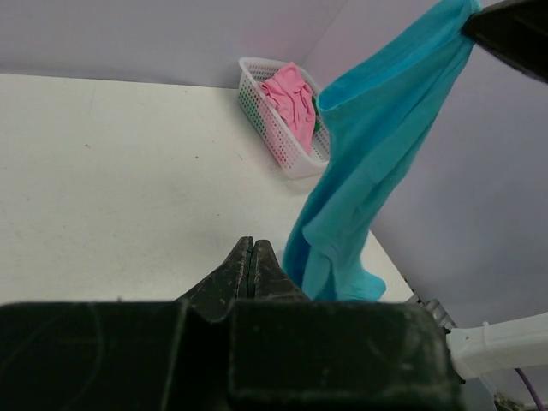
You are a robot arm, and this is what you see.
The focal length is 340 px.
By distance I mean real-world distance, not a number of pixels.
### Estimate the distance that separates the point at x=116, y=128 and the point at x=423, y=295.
approx. 82.5 cm

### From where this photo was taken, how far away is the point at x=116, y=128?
approx. 63.3 cm

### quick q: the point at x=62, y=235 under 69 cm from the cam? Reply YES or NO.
YES

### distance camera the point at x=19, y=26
approx. 53.0 cm

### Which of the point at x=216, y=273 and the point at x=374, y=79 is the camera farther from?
the point at x=374, y=79

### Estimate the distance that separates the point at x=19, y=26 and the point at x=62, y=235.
approx. 34.8 cm

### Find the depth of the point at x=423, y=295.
approx. 87.0 cm

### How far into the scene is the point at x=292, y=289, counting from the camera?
approx. 8.9 cm

